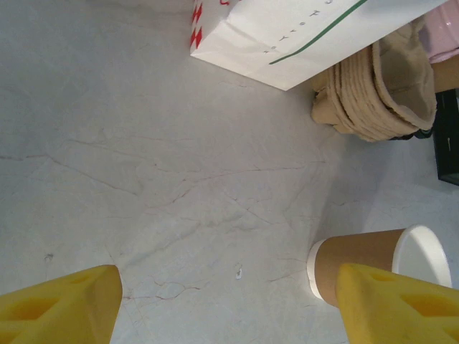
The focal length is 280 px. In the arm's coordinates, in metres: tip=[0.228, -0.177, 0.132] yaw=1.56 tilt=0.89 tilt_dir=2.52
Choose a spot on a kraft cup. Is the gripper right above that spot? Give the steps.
Kraft cup: pixel (412, 252)
Where the gripper would land: (125, 260)
Error right in the image: about 0.227 m
Error up in the image: about 0.001 m
Image right, in the arm's axes = (cos(yaw), sin(yaw)) = (cos(1.56), sin(1.56)) = (0.011, 1.000)
Image up, in the arm's axes = (-sin(yaw), cos(yaw)) = (-1.000, 0.011)
Move = error right * image right + error up * image up = 0.227 * (0.011, 1.000) + 0.001 * (-1.000, 0.011) = (0.001, 0.227) m
Goal = tip + move = (0.228, -0.177) + (0.001, 0.227) = (0.229, 0.050) m
Length of the move = sqrt(0.001^2 + 0.227^2) = 0.227 m
Lined up (within 0.02 m)? 0.227 >= 0.02, so no
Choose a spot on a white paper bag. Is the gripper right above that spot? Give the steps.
White paper bag: pixel (276, 42)
Where the gripper would land: (125, 260)
Error right in the image: about 0.080 m
Error up in the image: about 0.159 m
Image right, in the arm's axes = (cos(yaw), sin(yaw)) = (cos(1.56), sin(1.56)) = (0.011, 1.000)
Image up, in the arm's axes = (-sin(yaw), cos(yaw)) = (-1.000, 0.011)
Move = error right * image right + error up * image up = 0.080 * (0.011, 1.000) + 0.159 * (-1.000, 0.011) = (-0.158, 0.082) m
Goal = tip + move = (0.228, -0.177) + (-0.158, 0.082) = (0.070, -0.095) m
Length of the move = sqrt((-0.158)^2 + 0.082^2) = 0.178 m
Lined up (within 0.02 m)? 0.178 >= 0.02, so no
